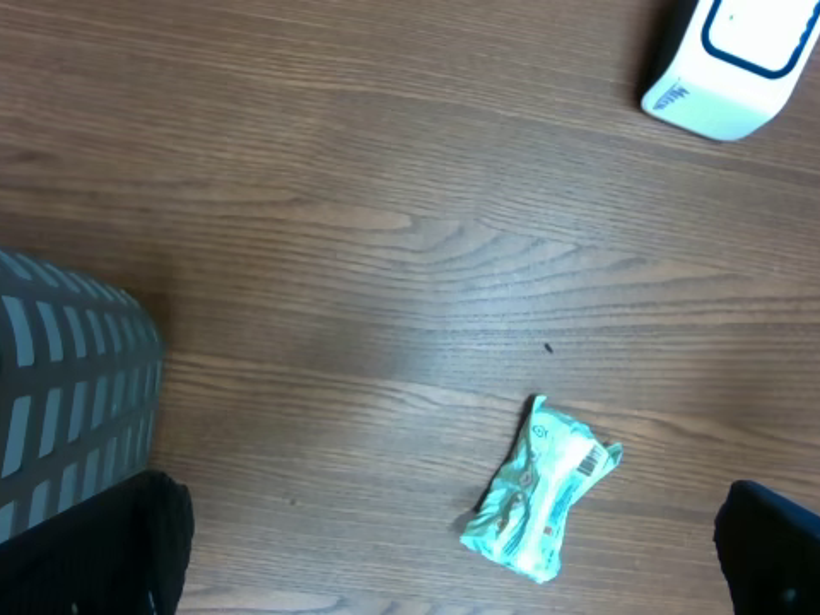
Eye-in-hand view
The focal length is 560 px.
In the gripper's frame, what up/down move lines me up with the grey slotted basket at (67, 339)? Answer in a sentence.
The up/down move of the end effector in its own frame that lines it up with the grey slotted basket at (67, 339) is 4 centimeters down.
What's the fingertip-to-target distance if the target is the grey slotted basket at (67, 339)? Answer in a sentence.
Right now, the grey slotted basket at (67, 339) is 20 centimeters from the gripper tips.
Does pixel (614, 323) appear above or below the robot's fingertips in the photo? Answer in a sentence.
In the photo, pixel (614, 323) is above the robot's fingertips.
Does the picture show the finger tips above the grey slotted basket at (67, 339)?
No.
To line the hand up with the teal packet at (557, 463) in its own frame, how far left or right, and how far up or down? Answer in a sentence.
Aligning the claw with the teal packet at (557, 463) in gripper coordinates takes 8 centimeters to the right and 20 centimeters down.
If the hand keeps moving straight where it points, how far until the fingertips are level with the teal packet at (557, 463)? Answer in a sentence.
Along the gripper's pointing direction, the teal packet at (557, 463) lies ahead of the fingertips by 24 centimeters.
